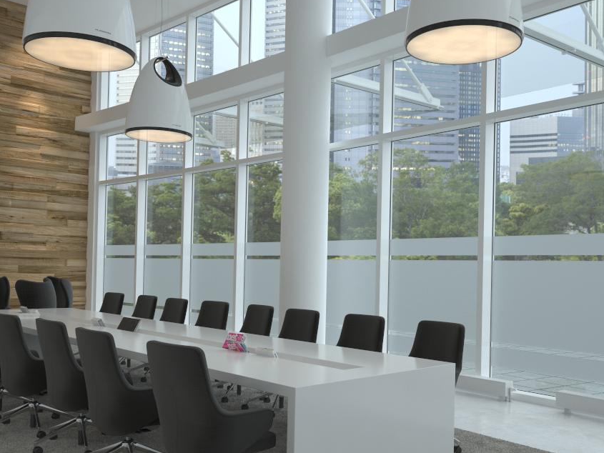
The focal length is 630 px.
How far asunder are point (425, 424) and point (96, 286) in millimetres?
11191

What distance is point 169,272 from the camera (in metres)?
12.4

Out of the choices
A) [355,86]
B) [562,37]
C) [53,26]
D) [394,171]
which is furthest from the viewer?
[355,86]

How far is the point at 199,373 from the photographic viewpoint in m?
3.17

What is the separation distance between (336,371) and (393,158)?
5.08 meters

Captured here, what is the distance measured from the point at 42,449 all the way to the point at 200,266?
23.9ft

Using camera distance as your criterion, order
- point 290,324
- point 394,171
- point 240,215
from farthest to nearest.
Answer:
point 240,215, point 394,171, point 290,324

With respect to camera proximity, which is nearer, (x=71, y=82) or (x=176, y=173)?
(x=176, y=173)

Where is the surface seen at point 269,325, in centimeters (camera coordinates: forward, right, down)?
(664, -34, 104)

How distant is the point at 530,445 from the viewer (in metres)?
4.94

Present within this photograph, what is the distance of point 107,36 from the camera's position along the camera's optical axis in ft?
16.5

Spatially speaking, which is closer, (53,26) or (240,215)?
(53,26)

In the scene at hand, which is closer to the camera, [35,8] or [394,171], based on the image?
[35,8]

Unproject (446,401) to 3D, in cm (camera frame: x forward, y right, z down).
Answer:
(427, 99, 121)

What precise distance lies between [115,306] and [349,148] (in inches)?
159

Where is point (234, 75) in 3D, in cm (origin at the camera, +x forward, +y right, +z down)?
(1042, -109, -243)

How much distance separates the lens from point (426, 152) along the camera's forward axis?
8.13 metres

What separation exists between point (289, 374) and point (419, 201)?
483cm

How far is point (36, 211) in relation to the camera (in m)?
13.5

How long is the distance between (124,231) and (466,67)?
849 centimetres

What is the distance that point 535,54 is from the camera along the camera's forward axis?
7.04m

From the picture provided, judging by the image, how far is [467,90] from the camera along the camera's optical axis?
25.3 ft

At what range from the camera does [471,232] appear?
7.53m
